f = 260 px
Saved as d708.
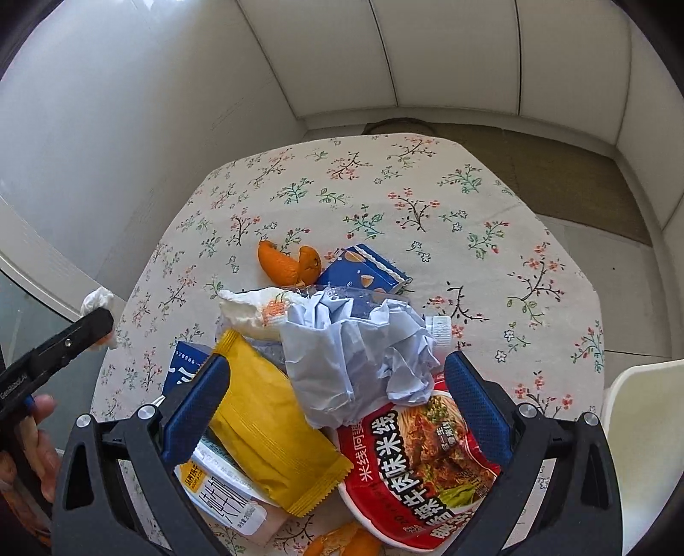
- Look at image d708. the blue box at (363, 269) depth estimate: 21 centimeters
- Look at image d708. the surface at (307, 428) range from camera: 13 centimeters
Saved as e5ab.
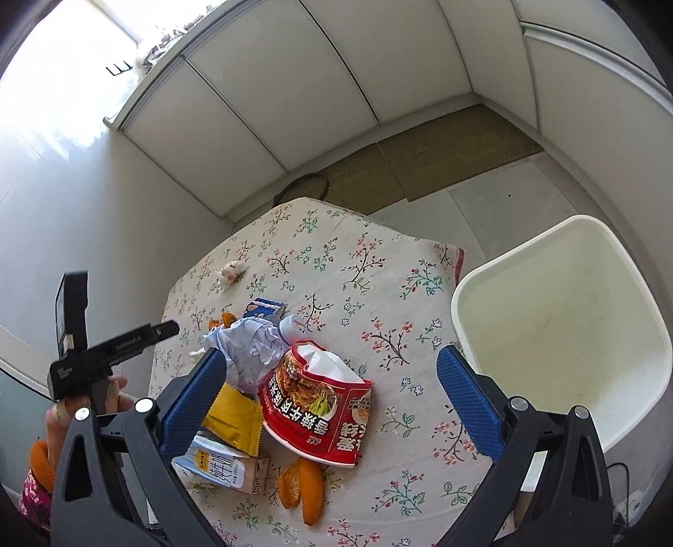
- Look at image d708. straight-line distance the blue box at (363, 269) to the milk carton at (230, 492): 20 centimeters
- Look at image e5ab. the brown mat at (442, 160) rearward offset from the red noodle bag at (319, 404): 48 centimeters
